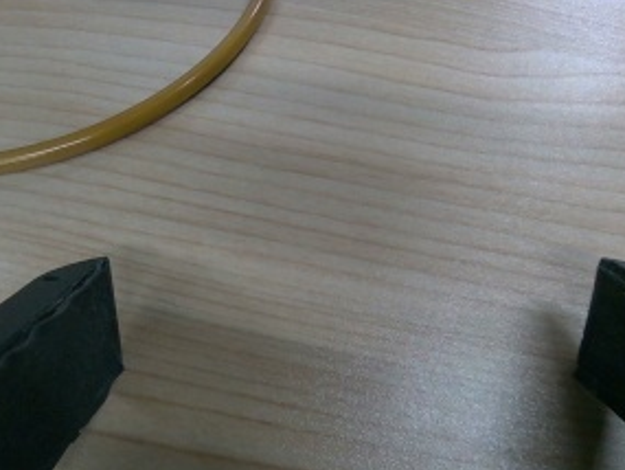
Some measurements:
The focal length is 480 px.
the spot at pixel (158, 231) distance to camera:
126 mm
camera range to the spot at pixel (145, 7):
168 mm
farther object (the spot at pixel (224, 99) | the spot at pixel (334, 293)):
the spot at pixel (224, 99)
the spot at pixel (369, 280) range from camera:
120 mm
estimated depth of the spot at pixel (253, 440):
102 mm
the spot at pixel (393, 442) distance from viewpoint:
102 mm
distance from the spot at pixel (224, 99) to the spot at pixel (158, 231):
48 mm
